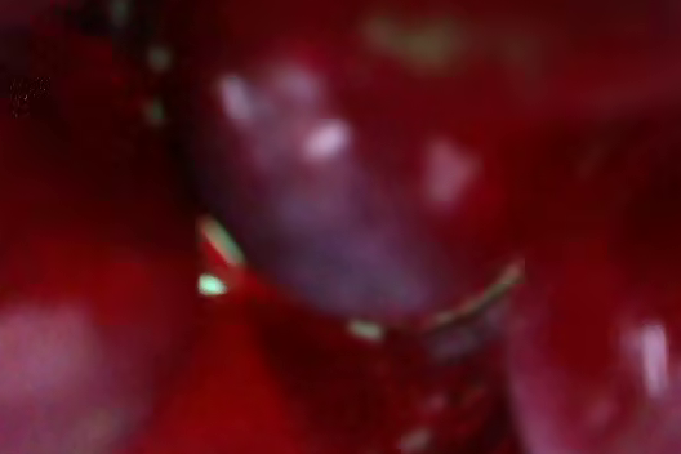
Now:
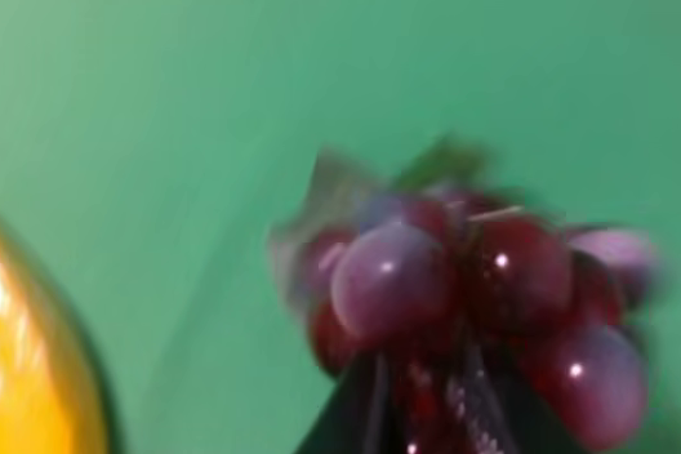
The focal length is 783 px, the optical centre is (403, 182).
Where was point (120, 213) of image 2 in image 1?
out of view
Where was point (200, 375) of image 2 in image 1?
out of view
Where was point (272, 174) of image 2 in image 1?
out of view
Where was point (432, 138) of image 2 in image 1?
out of view
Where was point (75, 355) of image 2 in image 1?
out of view
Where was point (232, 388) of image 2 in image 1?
out of view
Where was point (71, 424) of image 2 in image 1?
out of view
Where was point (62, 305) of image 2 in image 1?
out of view
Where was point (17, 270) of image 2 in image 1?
out of view
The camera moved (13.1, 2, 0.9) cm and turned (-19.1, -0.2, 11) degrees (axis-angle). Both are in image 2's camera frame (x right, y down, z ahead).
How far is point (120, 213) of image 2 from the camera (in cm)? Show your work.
In image 1: out of view, so can't triangulate
Depth ≈ 28.9 cm
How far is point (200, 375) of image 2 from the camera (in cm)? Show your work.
In image 1: out of view, so can't triangulate
Depth ≈ 27.5 cm
